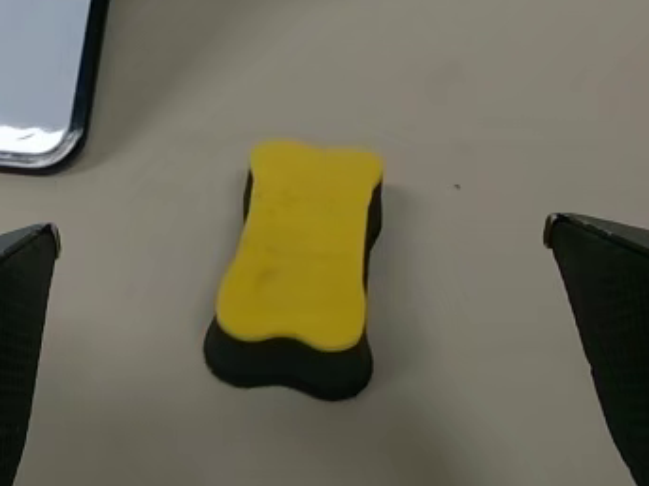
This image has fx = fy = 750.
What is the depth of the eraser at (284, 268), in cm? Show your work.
True span ≈ 3.0 cm
Edges: (230, 262), (367, 278)
Apparent span = √((367 − 230)² + (278 − 262)²) = 138 px
Depth = focal length × true span / apparent span = 750 × 3.0 / 138 = 16.3 cm
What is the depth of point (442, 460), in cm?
15.0
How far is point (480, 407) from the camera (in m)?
0.159
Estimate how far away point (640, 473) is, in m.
0.082
